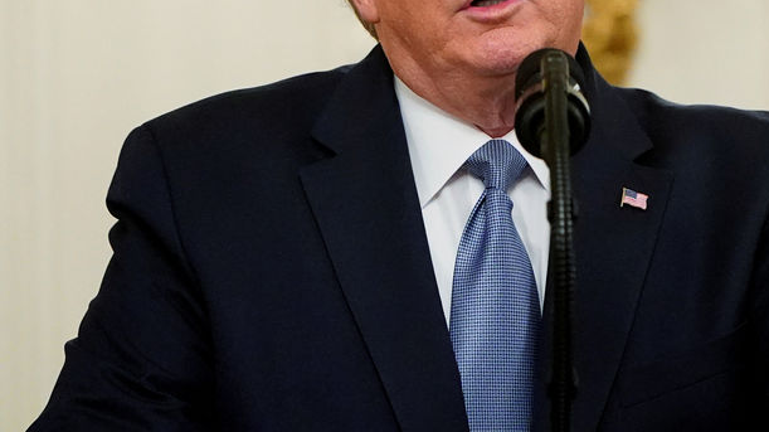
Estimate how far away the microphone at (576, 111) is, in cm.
337.2
